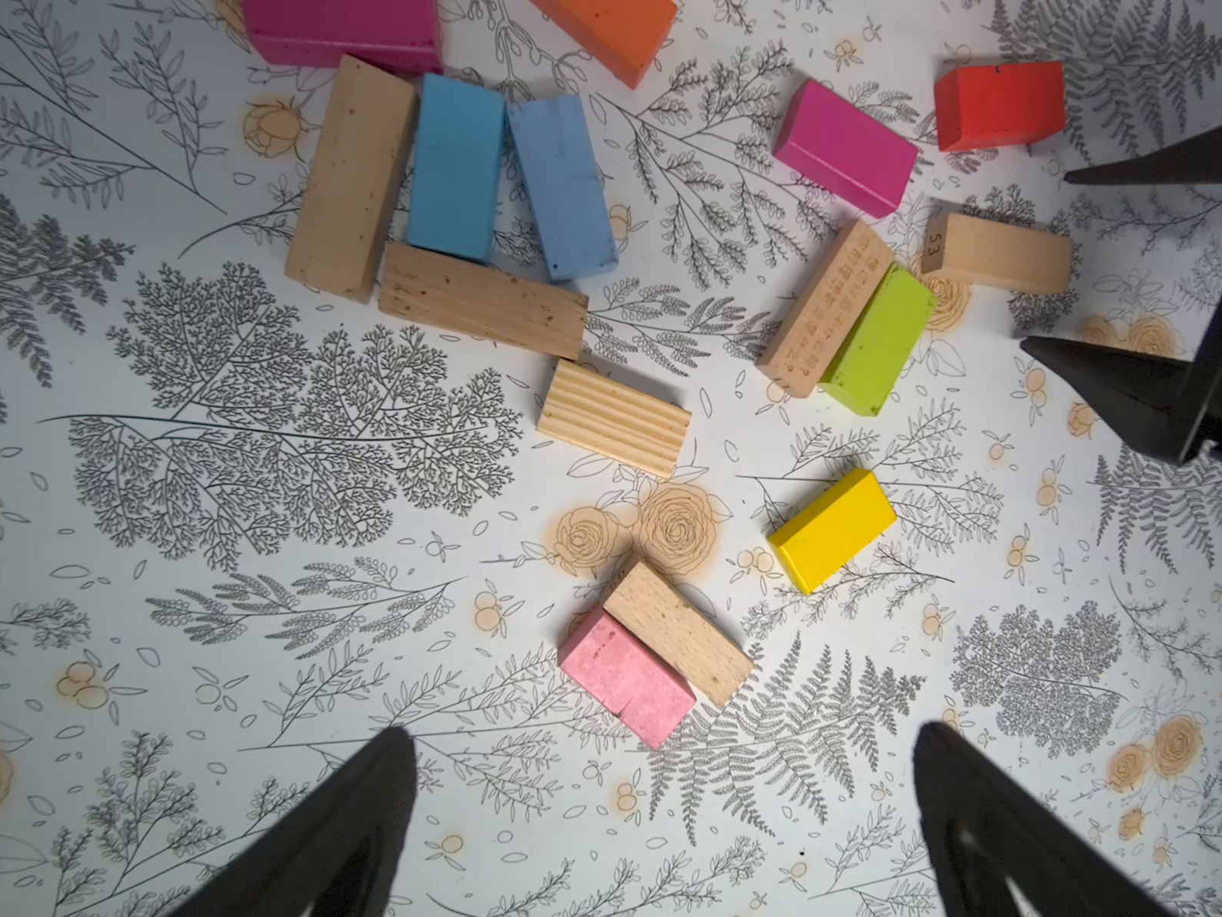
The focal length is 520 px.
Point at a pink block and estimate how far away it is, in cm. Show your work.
Position in the image: (835, 144)
Opposite edges: (786, 113), (905, 188)
Size in the image = sqrt((905 - 786)**2 + (188 - 113)**2) = 141 px
True size ~ 6.2 cm
Depth = focal length * true size / size in the image = 520 * 6.2 / 141 = 22.9 cm
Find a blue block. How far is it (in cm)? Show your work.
Position in the image: (459, 135)
Opposite edges: (414, 163), (500, 172)
Size in the image = sqrt((500 - 414)**2 + (172 - 163)**2) = 86 px
True size ~ 3.0 cm
Depth = focal length * true size / size in the image = 520 * 3.0 / 86 = 18.1 cm
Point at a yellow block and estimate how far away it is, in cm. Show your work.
Position in the image: (820, 539)
Opposite edges: (785, 568), (882, 490)
Size in the image = sqrt((882 - 785)**2 + (568 - 490)**2) = 124 px
True size ~ 5.8 cm
Depth = focal length * true size / size in the image = 520 * 5.8 / 124 = 24.3 cm
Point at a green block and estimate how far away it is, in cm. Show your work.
Position in the image: (861, 377)
Opposite edges: (844, 404), (919, 282)
Size in the image = sqrt((919 - 844)**2 + (404 - 282)**2) = 143 px
True size ~ 6.3 cm
Depth = focal length * true size / size in the image = 520 * 6.3 / 143 = 22.9 cm
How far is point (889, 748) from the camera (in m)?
0.278
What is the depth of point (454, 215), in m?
0.191
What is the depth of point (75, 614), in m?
0.189
